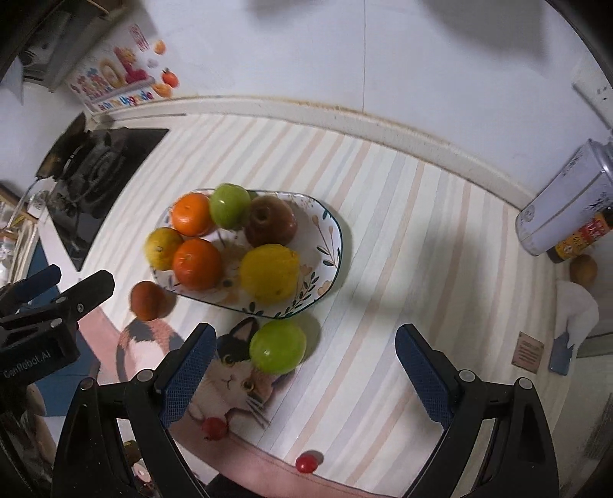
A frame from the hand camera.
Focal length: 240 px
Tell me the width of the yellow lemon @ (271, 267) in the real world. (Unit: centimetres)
5.9 centimetres
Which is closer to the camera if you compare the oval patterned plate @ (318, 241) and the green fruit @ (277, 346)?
the green fruit
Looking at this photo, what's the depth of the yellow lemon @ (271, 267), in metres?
0.224 metres
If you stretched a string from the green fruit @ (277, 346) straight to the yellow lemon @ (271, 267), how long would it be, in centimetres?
7.7 centimetres
